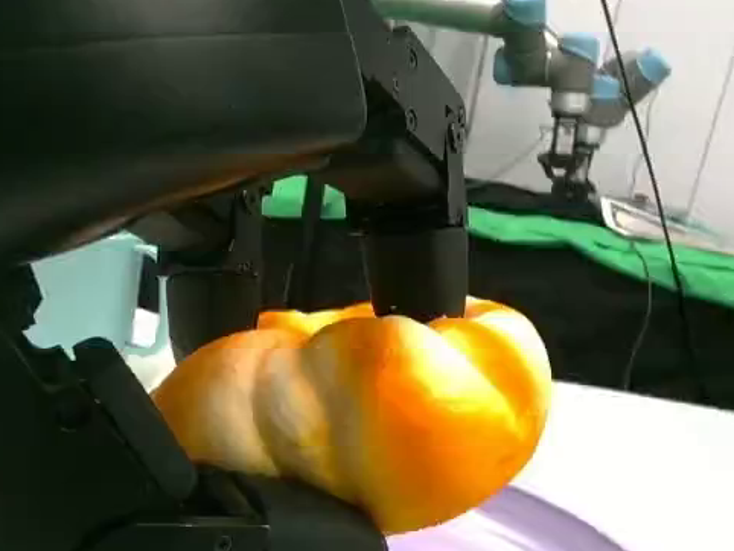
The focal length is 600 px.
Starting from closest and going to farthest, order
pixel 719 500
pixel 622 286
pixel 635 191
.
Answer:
1. pixel 719 500
2. pixel 622 286
3. pixel 635 191

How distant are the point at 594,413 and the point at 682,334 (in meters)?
0.361

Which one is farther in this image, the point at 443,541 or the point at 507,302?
the point at 507,302

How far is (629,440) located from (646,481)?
0.059 metres

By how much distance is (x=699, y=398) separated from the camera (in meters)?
0.751

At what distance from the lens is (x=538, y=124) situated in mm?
1949

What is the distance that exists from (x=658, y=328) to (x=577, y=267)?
12.8cm

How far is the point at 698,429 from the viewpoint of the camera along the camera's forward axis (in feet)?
1.490

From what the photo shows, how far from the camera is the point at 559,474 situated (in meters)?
0.353

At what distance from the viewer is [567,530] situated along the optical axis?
10.09 inches

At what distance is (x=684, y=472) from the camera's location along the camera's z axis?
1.240ft

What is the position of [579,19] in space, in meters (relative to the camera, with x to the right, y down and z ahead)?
(0.642, -0.778, 1.826)

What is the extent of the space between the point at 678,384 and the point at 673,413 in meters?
0.303

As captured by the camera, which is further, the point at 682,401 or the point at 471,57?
the point at 471,57

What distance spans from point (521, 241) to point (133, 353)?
0.493 meters

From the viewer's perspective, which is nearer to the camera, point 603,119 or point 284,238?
point 284,238

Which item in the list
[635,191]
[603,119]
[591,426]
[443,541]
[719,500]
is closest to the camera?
[443,541]

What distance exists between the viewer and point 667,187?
6.442 feet

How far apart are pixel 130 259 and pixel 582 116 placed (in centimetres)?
98.8

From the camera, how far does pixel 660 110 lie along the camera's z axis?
193.8 centimetres

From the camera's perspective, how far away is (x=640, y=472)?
0.369 meters

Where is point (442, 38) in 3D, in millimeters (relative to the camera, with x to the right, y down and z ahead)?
(234, -738, 1890)

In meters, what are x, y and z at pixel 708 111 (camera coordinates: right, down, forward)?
(1.103, -0.530, 1.927)
